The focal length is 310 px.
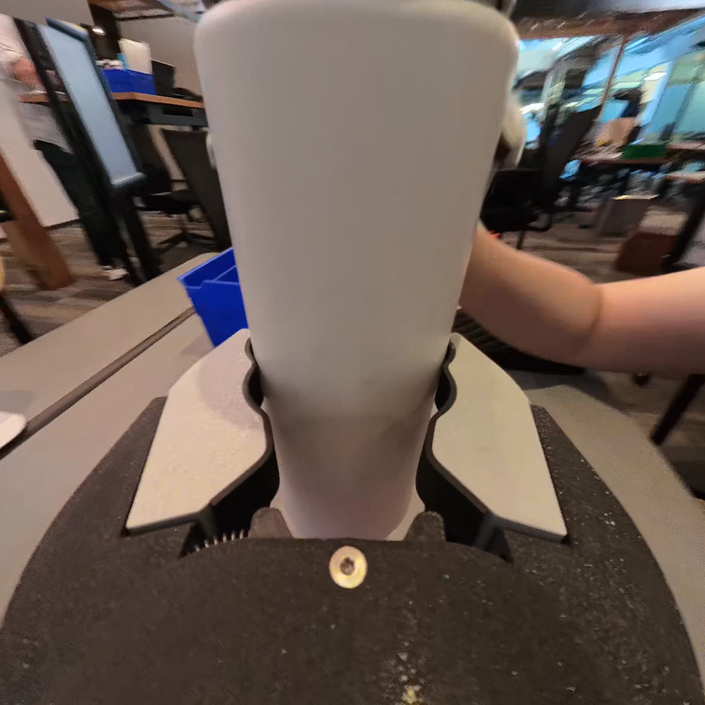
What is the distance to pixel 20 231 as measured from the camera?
214.5 centimetres

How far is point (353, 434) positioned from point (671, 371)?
370 mm

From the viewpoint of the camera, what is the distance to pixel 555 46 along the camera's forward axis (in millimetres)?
4905

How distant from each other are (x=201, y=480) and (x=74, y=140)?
1.910 meters

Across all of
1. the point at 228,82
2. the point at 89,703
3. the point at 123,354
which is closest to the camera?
the point at 89,703

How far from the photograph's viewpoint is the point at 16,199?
82.65 inches

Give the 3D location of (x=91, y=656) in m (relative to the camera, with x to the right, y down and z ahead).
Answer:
(-0.034, 0.040, 0.041)

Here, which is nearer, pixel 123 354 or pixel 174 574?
pixel 174 574

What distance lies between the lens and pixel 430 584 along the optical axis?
48 mm

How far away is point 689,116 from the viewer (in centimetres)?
414.7

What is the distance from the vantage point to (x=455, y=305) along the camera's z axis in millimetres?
94

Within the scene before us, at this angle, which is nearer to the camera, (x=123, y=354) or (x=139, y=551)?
(x=139, y=551)

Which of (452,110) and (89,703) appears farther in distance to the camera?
(452,110)

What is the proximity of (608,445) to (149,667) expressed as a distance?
0.365m

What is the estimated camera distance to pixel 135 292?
583mm

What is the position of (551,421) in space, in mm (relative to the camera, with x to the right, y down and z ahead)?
(53, 18, 83)

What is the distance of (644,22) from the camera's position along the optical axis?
4.546 m

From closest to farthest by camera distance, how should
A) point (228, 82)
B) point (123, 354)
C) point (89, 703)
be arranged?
point (89, 703)
point (228, 82)
point (123, 354)

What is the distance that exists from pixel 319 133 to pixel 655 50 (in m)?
8.014

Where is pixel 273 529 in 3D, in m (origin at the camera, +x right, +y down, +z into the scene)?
(-0.015, 0.033, 0.057)

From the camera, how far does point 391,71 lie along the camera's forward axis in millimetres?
53

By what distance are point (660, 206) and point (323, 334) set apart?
623.2 cm

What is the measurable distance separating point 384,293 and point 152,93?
2645 millimetres
